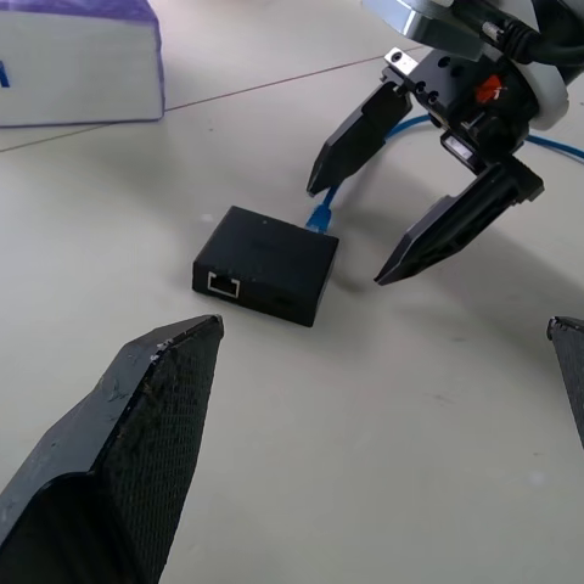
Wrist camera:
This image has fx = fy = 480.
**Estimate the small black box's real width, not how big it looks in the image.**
About 54 mm

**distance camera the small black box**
About 207 mm

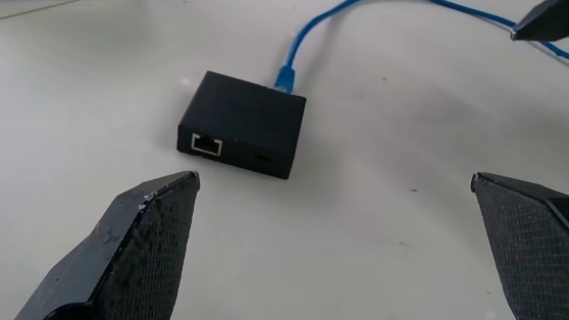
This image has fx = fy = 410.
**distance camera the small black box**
About 188 mm

